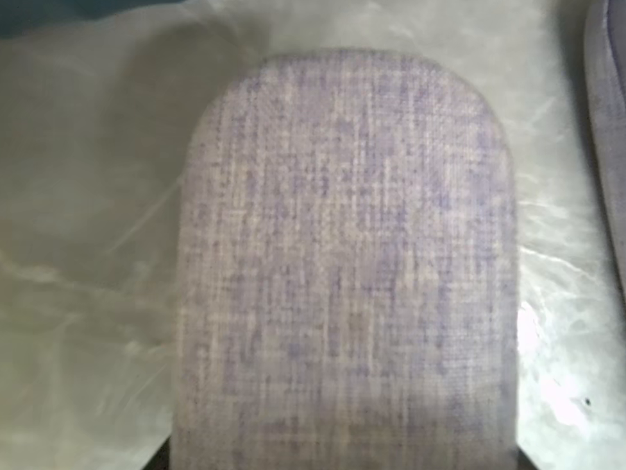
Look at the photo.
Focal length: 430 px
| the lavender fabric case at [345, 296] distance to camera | 67 mm. |
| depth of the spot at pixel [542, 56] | 134 mm. |
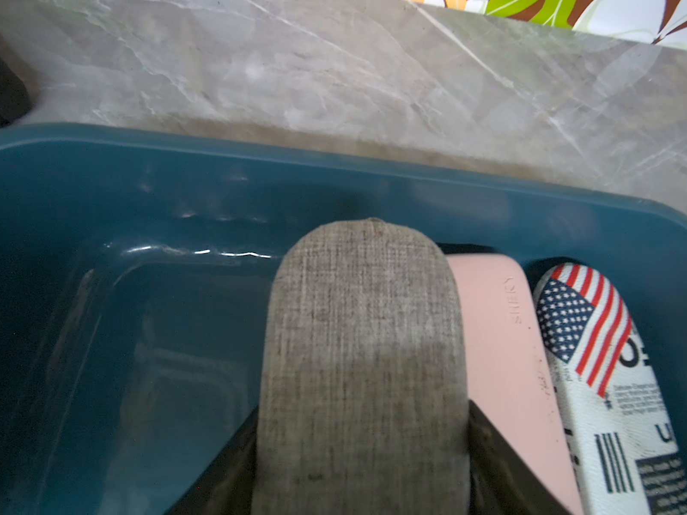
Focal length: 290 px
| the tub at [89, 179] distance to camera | 126 mm. |
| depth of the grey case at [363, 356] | 75 mm. |
